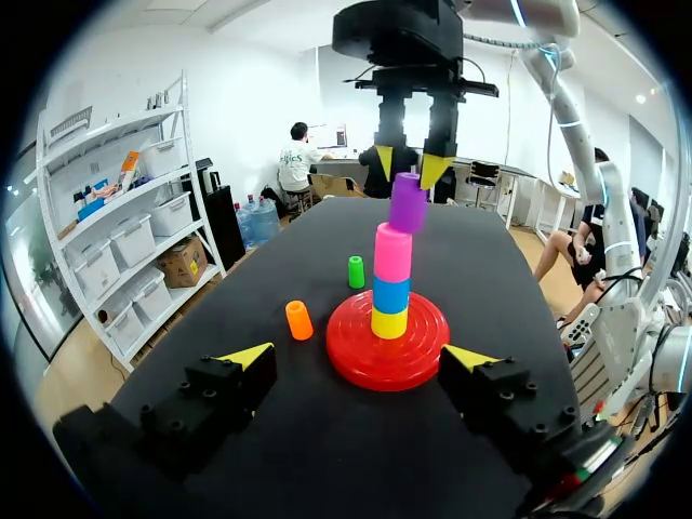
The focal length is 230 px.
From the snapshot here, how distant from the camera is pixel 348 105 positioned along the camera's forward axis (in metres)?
2.45

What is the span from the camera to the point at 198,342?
293 millimetres

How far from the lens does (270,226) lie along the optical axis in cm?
201.2

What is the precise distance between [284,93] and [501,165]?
2.80m

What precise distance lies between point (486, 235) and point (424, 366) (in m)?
0.51

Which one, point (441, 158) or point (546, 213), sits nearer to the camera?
point (441, 158)

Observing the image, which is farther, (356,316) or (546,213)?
(546,213)

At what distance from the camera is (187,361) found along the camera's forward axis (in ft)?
0.84

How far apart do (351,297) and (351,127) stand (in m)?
2.88

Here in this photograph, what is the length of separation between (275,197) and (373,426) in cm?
267.9

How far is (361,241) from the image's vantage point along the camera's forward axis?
0.57 metres

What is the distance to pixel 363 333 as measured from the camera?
29.0 cm

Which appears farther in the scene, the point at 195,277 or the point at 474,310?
the point at 195,277

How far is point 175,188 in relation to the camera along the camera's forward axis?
1.28 meters

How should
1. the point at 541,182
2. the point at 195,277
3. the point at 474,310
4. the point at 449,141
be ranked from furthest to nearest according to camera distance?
the point at 541,182 > the point at 195,277 > the point at 474,310 > the point at 449,141

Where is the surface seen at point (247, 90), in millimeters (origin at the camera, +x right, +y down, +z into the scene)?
(-1149, -1826, 1661)

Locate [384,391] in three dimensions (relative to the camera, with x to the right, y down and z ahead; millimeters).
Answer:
(33, 152, 240)

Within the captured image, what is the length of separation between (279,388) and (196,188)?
1.49 meters

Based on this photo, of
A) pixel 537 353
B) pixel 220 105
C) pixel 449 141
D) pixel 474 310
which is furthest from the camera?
pixel 220 105

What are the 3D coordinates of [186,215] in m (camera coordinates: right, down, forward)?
(-1.120, -0.320, 1.171)

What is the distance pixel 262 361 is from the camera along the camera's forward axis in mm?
88

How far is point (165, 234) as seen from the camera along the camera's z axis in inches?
42.36

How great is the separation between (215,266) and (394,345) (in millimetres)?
1704
